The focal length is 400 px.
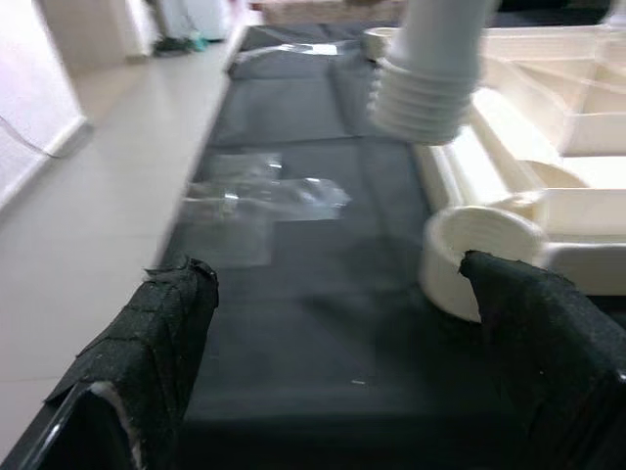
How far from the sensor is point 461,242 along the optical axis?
0.209m

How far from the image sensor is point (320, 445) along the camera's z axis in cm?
16.4

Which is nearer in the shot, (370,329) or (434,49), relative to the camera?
(434,49)

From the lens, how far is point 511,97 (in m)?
0.421

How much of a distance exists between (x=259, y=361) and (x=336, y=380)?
3.7cm

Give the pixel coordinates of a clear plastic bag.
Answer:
(265, 196)

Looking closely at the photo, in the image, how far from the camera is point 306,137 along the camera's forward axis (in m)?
0.380

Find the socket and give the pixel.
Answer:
(449, 270)

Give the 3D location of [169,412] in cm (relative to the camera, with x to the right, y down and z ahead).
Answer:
(-2.7, 3.2, 7.2)

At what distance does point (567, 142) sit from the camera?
320 millimetres

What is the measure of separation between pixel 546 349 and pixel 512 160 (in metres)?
0.219

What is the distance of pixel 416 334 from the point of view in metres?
0.197

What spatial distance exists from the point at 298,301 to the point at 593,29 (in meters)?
0.610

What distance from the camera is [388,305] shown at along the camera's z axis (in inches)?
8.31

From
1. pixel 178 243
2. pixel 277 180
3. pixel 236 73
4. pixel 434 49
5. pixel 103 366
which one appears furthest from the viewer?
pixel 236 73

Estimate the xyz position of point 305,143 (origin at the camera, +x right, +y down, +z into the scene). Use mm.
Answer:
(-10, -87, 368)

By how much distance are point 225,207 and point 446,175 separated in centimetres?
15.9

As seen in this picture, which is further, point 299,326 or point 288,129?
point 288,129

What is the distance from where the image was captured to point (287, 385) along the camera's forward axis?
17.6 centimetres
